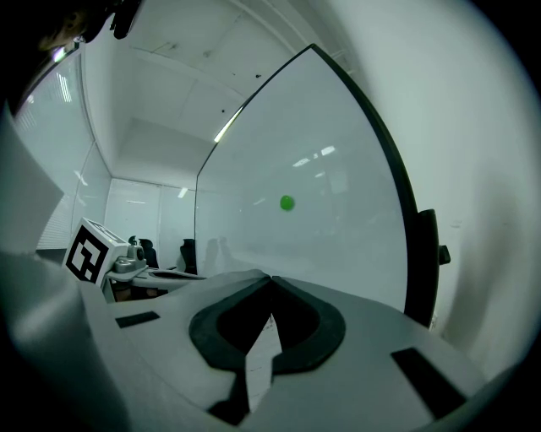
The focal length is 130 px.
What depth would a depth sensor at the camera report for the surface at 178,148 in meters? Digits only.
2.640
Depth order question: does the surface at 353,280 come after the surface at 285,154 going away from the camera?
no
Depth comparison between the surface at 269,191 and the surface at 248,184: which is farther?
surface at 248,184
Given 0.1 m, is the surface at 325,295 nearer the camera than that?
no
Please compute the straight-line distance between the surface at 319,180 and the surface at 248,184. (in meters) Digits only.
0.236
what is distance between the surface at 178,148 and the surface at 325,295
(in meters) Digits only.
3.955
